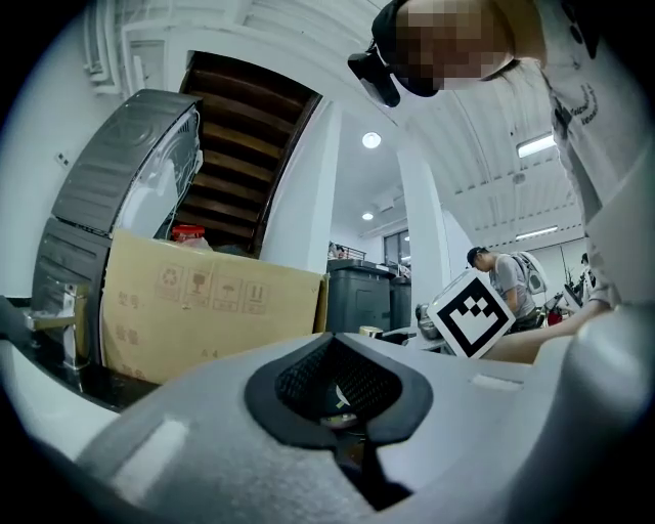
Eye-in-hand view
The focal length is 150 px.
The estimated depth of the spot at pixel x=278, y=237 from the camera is 1.253m.
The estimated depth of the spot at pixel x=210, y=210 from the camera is 1.559m.
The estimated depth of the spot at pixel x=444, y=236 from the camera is 1.024m.
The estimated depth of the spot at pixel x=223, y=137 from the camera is 1.063m.
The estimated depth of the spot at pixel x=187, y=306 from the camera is 0.229m.
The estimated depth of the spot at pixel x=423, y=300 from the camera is 0.953m.
